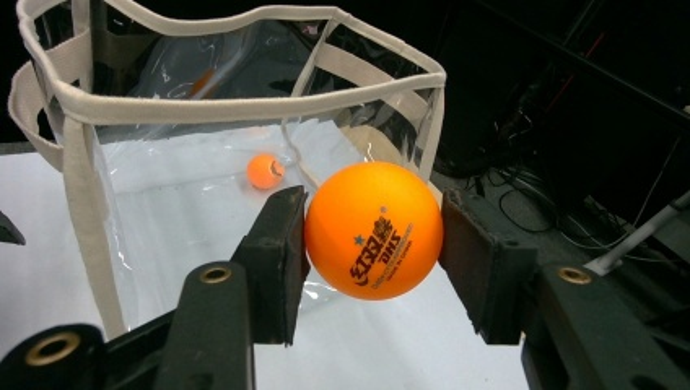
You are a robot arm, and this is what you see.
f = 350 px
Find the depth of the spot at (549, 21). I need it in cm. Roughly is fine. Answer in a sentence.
From where the picture was taken, the spot at (549, 21) is about 126 cm away.
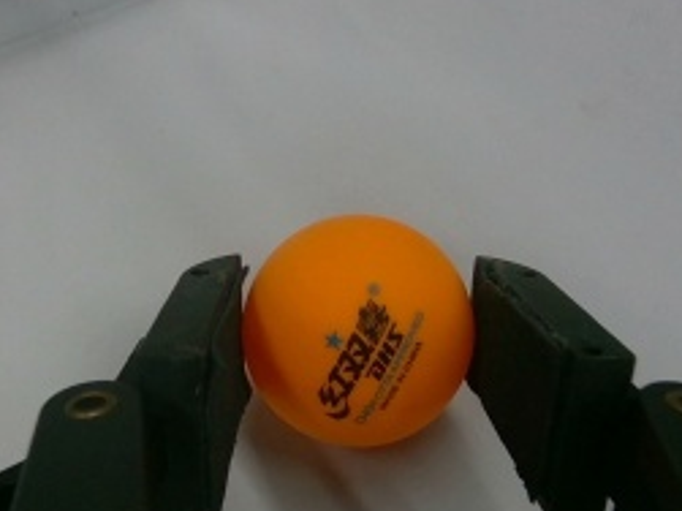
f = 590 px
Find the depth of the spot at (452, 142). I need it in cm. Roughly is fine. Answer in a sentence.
From where the picture was taken, the spot at (452, 142) is about 15 cm away.
